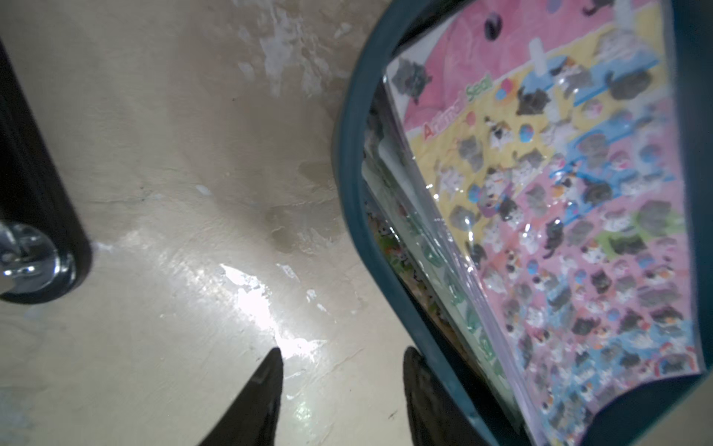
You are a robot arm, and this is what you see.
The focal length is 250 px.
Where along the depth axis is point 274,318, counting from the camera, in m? about 0.140 m
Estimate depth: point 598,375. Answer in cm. about 14.2 cm
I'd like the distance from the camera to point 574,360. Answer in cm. about 14.0 cm
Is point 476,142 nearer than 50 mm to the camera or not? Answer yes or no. no
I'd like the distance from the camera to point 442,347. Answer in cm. about 11.9 cm
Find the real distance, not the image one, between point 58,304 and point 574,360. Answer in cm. about 26.2 cm
